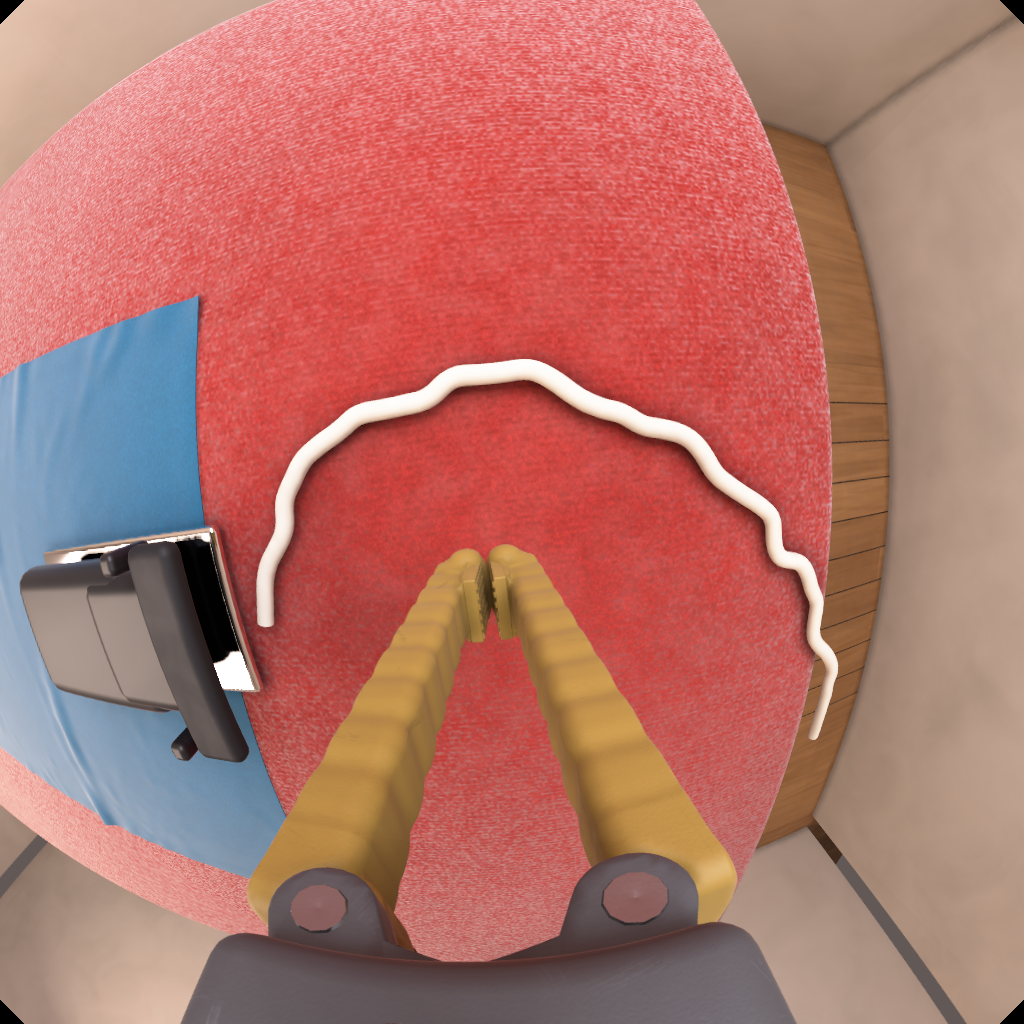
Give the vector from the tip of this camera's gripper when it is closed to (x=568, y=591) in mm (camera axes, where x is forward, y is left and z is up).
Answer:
(118, -60, -26)

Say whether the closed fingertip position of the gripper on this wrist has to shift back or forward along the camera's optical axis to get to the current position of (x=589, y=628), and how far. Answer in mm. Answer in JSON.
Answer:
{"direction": "forward", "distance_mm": 125}

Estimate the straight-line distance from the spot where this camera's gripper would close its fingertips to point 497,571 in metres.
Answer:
0.032

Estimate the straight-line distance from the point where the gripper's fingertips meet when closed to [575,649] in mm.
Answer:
111

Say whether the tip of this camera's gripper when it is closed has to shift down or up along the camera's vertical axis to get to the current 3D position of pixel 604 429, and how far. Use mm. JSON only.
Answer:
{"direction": "up", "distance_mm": 105}

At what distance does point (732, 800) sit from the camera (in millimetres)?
413

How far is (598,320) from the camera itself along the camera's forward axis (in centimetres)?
31.1

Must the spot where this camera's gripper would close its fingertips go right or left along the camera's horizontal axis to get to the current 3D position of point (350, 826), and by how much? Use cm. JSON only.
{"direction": "left", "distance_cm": 1.7}

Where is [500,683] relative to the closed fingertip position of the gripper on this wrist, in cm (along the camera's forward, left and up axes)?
(13.0, -0.2, -11.3)

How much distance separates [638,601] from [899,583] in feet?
4.914

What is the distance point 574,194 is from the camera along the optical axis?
11.43 inches

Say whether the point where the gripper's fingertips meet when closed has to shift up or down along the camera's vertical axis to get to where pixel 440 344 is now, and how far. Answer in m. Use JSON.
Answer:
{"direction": "up", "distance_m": 0.170}

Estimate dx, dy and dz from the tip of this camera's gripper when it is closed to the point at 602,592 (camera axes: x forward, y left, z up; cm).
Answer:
(12.0, -8.9, -2.8)

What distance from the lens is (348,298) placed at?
0.979ft

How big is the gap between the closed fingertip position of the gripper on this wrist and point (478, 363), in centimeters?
17.6

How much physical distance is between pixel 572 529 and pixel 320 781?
286 mm

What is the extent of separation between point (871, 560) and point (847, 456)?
0.422 m

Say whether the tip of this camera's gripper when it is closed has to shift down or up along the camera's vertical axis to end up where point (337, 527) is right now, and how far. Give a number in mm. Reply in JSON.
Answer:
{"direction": "up", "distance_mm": 27}

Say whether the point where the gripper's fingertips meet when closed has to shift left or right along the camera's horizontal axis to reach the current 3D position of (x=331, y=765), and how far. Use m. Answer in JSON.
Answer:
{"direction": "left", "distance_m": 0.028}

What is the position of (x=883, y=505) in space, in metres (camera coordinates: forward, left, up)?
(1.126, -1.339, 0.023)
